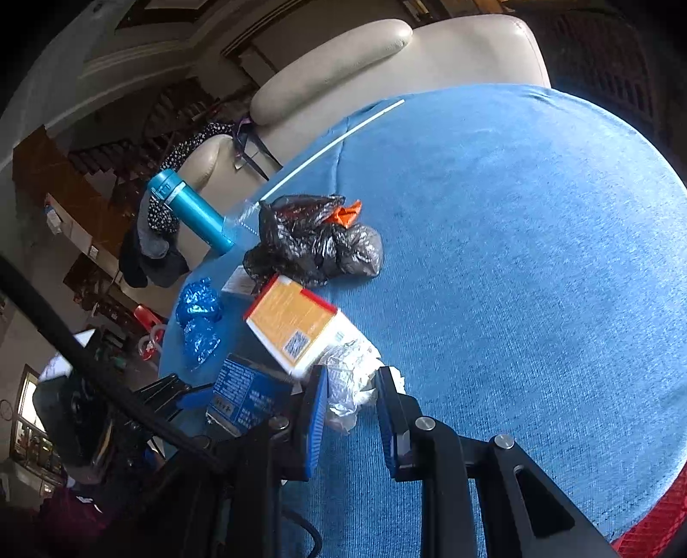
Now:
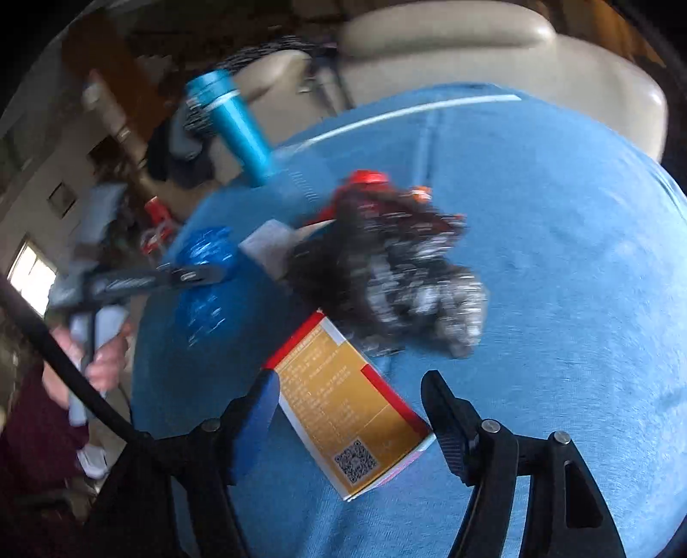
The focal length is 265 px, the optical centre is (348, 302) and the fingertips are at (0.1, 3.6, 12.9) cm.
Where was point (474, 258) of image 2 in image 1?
[375, 222]
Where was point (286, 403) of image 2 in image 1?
[258, 330]
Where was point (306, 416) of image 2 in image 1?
[269, 331]
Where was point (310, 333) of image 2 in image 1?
[271, 287]
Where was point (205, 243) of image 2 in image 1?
[194, 293]
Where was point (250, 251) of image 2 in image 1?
[229, 289]
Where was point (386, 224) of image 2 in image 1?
[291, 216]
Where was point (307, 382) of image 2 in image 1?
[269, 313]
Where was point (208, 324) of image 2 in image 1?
[209, 345]
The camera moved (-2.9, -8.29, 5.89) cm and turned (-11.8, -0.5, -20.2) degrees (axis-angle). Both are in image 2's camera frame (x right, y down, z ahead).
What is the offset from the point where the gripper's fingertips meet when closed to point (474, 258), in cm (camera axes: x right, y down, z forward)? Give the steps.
In image 1: (375, 222)
Lens distortion: small
Without the rotation = (375, 222) rotated by (11.8, 0.5, 20.2) degrees = (418, 175)
Parallax in y = 175 − 258 = -83 px
Pixels from centre = 175 − 302 = -127 px
Depth = (focal length × move down − pixels from centre × move ahead) / parallax = (265 × (-8.29) − (-127) × 5.89) / (-83) = (-2196.85 − (-748.03)) / (-83) = -1448.82 / (-83) = 17.5 cm
Right of the camera ≈ 9.2 cm
Down from the camera ≈ -3.2 cm
Offset = (right, down, depth) − fingertips = (9.2, -3.2, 17.5) − (0.1, 3.6, 12.9) = (9.1, -6.8, 4.6) cm
Is that point where the fingertips would close? no
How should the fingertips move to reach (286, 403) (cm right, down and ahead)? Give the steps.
In image 1: (258, 330)
Lens distortion: small
Without the rotation = (258, 330) rotated by (11.8, 0.5, 20.2) degrees = (265, 244)
Parallax in y = 244 − 403 = -159 px
Pixels from centre = 244 − 302 = -58 px
Depth = (focal length × move down − pixels from centre × move ahead) / parallax = (265 × (-8.29) − (-58) × 5.89) / (-159) = (-2196.85 − (-341.62)) / (-159) = -1855.23 / (-159) = 11.7 cm
Right of the camera ≈ -3.0 cm
Down from the camera ≈ 4.8 cm
Offset = (right, down, depth) − fingertips = (-3.0, 4.8, 11.7) − (0.1, 3.6, 12.9) = (-3.1, 1.2, -1.2) cm
Is that point where the fingertips would close? maybe
